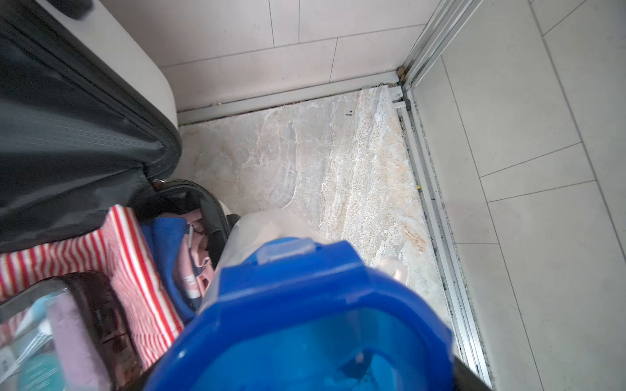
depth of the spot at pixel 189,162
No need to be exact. ~38 cm
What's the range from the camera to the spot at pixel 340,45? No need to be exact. ~35 cm
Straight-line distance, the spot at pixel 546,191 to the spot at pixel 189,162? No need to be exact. ~50 cm
